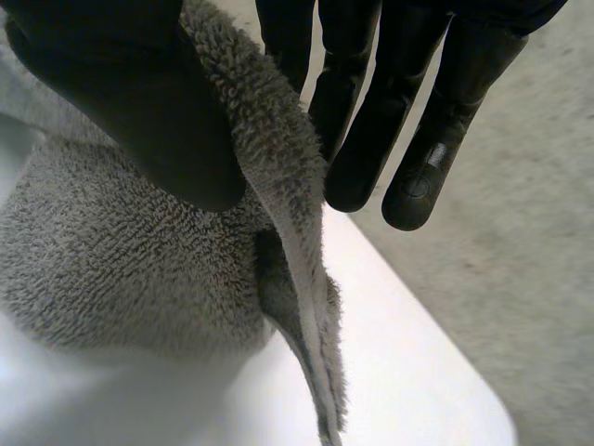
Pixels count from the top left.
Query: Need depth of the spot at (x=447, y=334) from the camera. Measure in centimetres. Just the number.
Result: 63.9
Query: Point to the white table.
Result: (x=390, y=372)
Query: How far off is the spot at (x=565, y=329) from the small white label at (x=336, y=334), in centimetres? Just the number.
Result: small white label not visible
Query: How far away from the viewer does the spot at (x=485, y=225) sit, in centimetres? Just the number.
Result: 58.5
